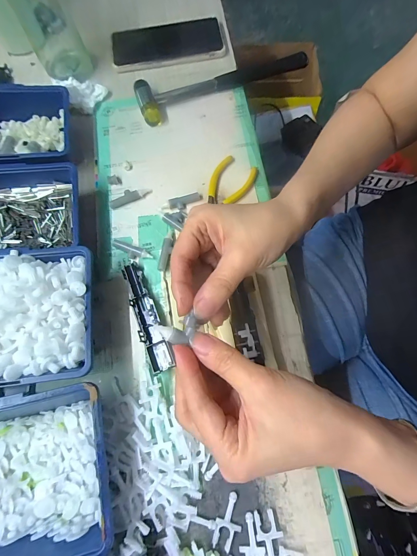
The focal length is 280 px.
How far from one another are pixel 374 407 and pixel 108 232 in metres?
0.388

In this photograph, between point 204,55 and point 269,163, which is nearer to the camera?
point 204,55

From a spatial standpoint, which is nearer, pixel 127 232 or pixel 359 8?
pixel 127 232

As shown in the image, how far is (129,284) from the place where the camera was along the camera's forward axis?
300mm

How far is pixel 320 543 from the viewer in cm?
23.2

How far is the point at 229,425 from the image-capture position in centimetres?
16.2

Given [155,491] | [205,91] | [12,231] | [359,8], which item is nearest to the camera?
[155,491]

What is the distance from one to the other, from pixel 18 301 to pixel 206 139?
28.8 cm

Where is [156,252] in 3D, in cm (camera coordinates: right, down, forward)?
(-5.9, -2.9, 31.8)

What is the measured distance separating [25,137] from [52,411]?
32.6 centimetres

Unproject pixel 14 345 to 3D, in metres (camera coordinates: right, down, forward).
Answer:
(-0.161, 0.056, 0.232)

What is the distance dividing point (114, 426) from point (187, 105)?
1.302 feet

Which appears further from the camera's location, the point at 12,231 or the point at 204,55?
the point at 204,55

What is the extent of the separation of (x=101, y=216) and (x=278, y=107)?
61.4 cm

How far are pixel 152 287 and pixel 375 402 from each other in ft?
1.014

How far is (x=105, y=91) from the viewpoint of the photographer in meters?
0.385

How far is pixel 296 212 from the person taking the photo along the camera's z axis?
0.206 m

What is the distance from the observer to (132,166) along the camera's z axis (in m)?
0.357

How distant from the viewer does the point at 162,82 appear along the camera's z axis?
0.412 meters

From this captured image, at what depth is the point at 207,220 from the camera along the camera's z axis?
19.7 cm

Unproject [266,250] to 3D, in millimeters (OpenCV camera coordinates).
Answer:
(40, -19, 194)

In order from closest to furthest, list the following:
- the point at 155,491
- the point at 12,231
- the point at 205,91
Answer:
the point at 155,491, the point at 12,231, the point at 205,91

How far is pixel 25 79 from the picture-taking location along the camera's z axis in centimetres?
41.9
